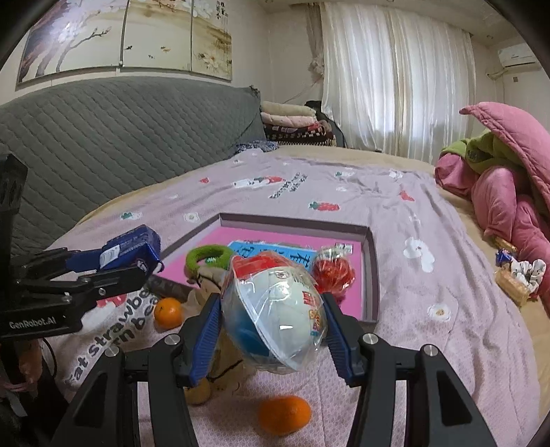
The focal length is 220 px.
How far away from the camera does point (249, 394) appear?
142mm

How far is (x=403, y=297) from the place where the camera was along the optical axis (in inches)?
9.00

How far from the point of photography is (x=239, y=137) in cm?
149.9

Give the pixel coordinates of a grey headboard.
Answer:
[99,136]

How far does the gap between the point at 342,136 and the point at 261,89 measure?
3.787 feet

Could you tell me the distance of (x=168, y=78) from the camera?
0.92 metres

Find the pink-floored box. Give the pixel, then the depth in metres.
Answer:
(295, 221), 0.403 metres

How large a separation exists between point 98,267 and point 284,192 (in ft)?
1.72

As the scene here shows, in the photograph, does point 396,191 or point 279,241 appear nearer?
point 279,241

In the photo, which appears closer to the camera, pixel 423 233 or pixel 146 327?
pixel 146 327

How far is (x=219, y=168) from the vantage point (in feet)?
2.91

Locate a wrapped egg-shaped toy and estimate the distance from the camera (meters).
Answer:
[274, 311], 0.087 meters

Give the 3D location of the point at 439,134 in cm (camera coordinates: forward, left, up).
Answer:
(202.0, -212.2, 120.8)

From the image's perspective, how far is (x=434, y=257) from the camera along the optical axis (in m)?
0.30

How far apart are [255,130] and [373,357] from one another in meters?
1.90

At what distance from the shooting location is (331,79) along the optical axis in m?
2.23

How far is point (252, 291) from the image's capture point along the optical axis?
9.2 cm

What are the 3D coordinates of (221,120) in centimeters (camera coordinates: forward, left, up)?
(130.8, 35.5, 69.8)

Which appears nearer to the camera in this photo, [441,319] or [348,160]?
[441,319]

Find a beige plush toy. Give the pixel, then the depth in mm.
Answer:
[210, 277], 177 mm

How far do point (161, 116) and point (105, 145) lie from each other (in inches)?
13.76
